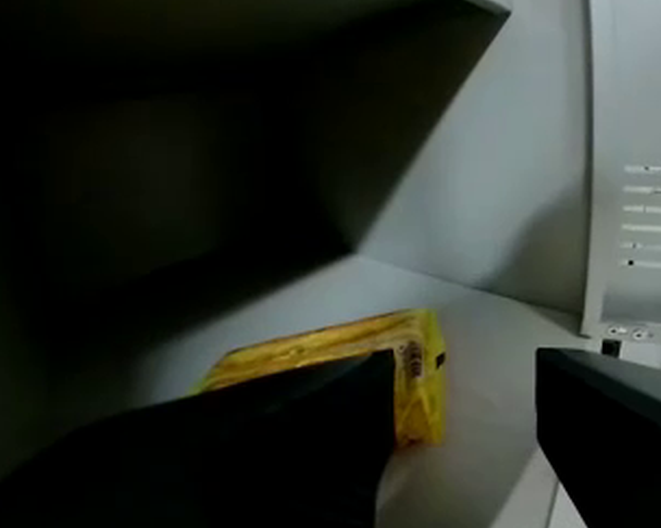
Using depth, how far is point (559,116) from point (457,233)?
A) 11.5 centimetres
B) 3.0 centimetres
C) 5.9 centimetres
A)
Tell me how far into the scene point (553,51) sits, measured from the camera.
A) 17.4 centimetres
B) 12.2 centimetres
B)
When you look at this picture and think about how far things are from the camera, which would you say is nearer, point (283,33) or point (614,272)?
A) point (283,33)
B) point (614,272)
B)
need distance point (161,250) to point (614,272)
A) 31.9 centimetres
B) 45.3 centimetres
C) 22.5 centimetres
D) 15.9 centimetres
B)
